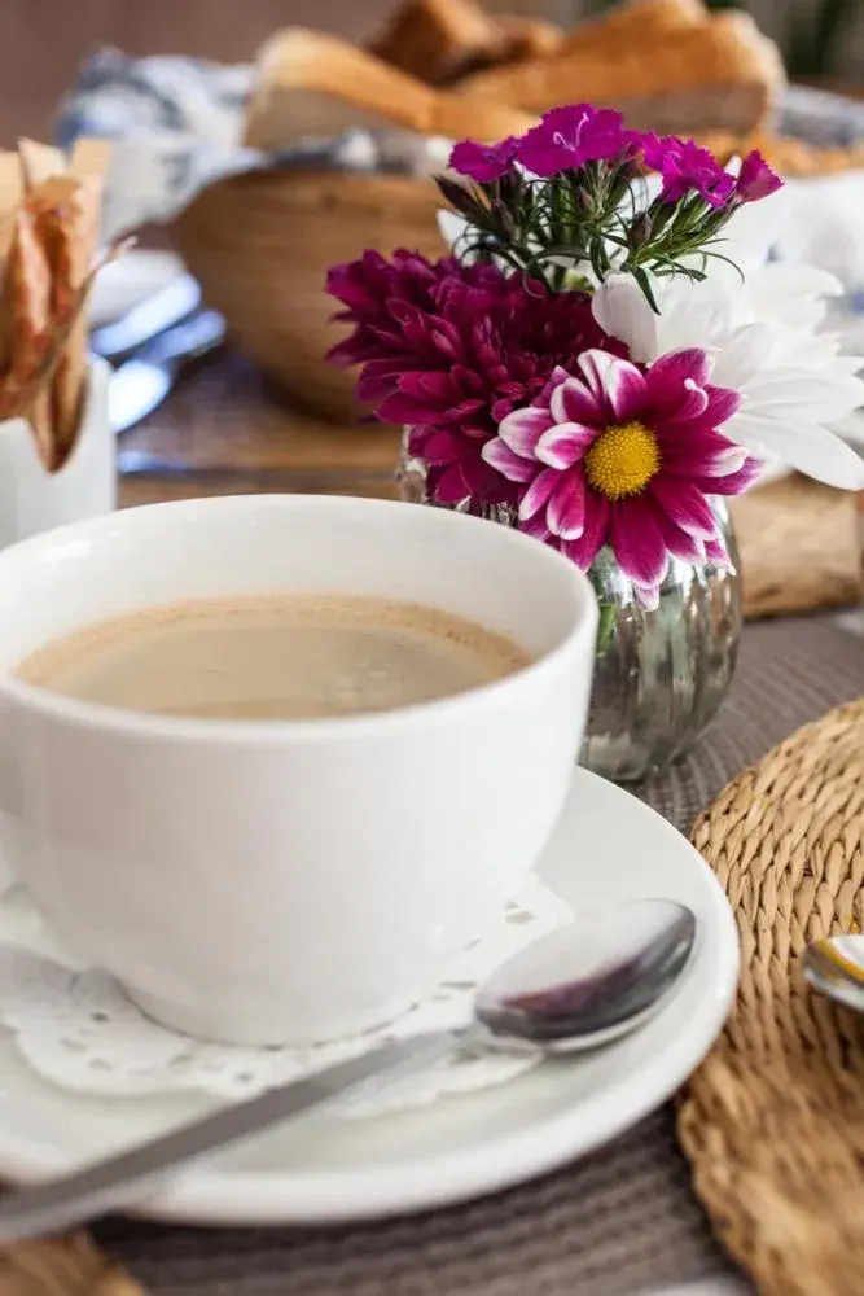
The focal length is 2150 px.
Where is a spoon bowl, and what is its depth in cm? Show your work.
Location: (591, 977)
Edge pixels: (485, 1027), (694, 928)
Apparent span = sqrt((694 - 485)^2 + (1027 - 928)^2) = 231 px
Actual span ≈ 4.9 cm
Distance from the camera = focal length * actual span / apparent span = 2150 * 4.9 / 231 = 45.6 cm
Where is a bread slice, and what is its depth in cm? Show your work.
Location: (656, 83)
Edge pixels: (459, 88), (783, 73)
Apparent span = sqrt((783 - 459)^2 + (88 - 73)^2) = 324 px
Actual span ≈ 11.8 cm
Distance from the camera = focal length * actual span / apparent span = 2150 * 11.8 / 324 = 78.3 cm
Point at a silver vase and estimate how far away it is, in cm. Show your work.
Location: (649, 651)
Edge pixels: (403, 446), (704, 729)
Apparent span = sqrt((704 - 403)^2 + (729 - 446)^2) = 413 px
Actual span ≈ 10.4 cm
Distance from the camera = focal length * actual span / apparent span = 2150 * 10.4 / 413 = 54.1 cm
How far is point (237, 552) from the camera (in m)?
0.501
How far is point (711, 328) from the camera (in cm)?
51.3
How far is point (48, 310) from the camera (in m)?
0.581
